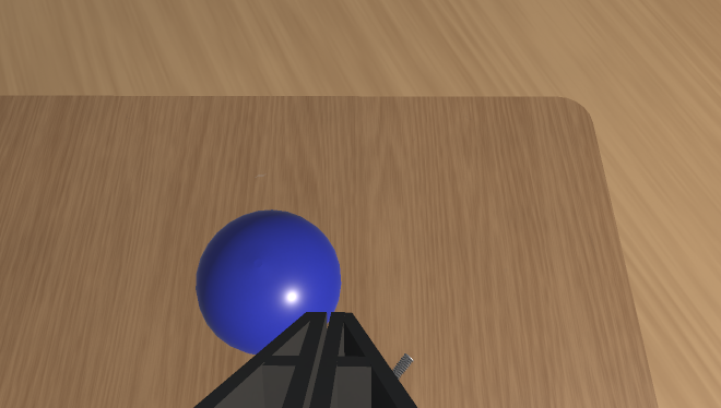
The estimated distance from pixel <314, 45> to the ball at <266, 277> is 15.7 centimetres.
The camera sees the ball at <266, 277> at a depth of 16.5 centimetres.
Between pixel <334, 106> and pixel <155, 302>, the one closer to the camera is pixel <155, 302>.
